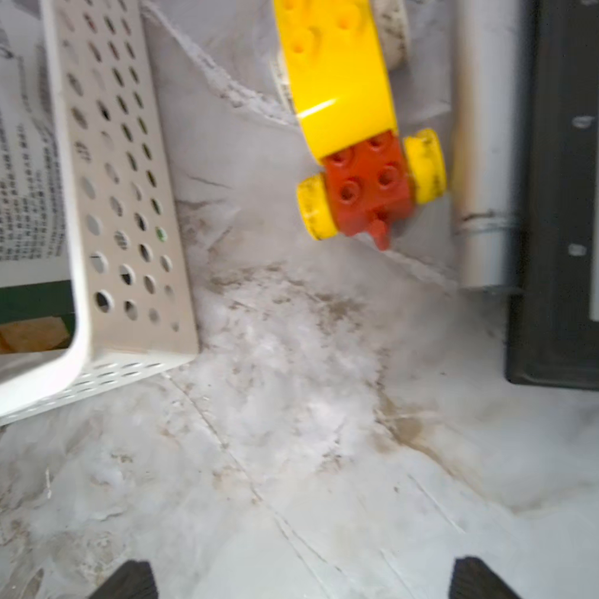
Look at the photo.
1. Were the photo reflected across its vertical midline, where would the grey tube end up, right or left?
left
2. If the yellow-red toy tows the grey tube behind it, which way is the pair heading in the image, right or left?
left
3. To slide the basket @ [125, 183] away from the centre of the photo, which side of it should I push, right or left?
right
